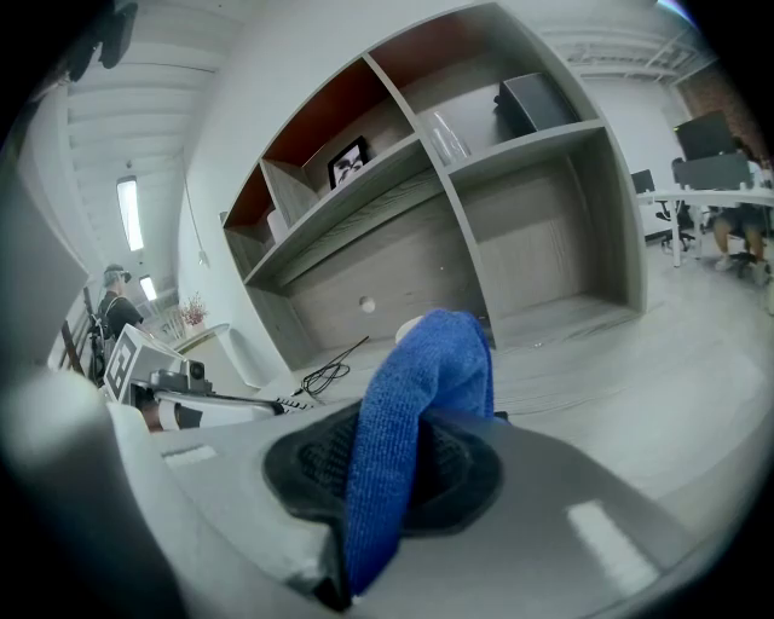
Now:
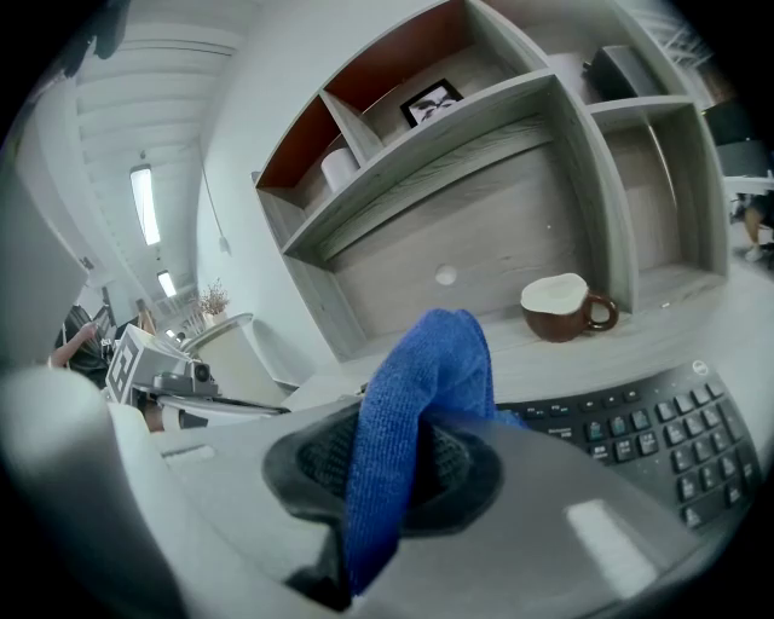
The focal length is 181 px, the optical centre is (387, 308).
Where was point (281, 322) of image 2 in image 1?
[253, 333]
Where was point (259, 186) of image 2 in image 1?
[225, 227]
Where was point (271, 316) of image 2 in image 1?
[245, 327]
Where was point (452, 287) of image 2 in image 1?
[373, 314]
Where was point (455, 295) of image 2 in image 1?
[375, 321]
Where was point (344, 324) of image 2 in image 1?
[296, 340]
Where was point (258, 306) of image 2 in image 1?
[232, 319]
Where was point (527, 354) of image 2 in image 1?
hidden
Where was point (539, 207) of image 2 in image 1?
[435, 251]
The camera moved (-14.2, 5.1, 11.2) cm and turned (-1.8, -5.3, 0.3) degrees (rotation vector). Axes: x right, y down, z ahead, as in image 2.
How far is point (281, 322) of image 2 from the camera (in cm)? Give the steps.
In image 1: (253, 333)
Lens distortion: too large to triangulate
Estimated depth ~ 99.2 cm
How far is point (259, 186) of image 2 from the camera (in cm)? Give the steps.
In image 1: (225, 227)
Lens distortion: too large to triangulate
Estimated depth ~ 38.6 cm
